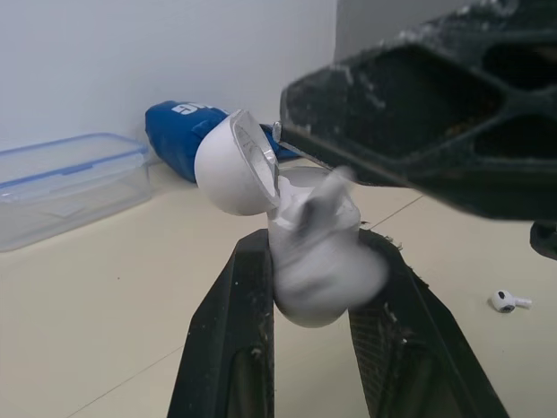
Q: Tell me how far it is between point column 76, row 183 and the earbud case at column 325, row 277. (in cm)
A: 40.7 centimetres
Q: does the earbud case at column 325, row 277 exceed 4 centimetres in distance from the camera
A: Yes
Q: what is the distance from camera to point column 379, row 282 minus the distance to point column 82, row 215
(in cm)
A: -35.1 centimetres
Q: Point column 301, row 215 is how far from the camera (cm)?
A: 6.7 centimetres
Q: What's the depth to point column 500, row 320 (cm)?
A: 26.3 centimetres
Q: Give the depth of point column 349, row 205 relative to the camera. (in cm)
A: 6.9 centimetres
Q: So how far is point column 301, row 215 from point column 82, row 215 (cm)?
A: 42.3 centimetres
